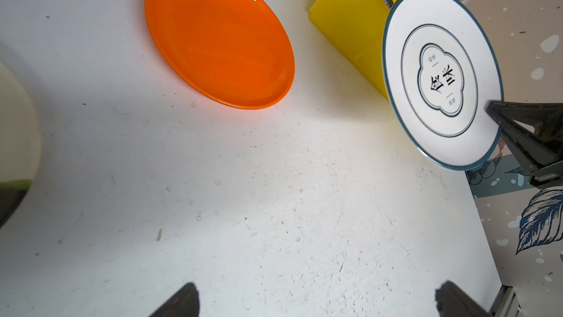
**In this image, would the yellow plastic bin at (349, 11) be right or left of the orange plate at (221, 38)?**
Right.

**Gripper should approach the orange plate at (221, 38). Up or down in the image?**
Up.

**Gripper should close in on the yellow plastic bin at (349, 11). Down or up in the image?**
Up.

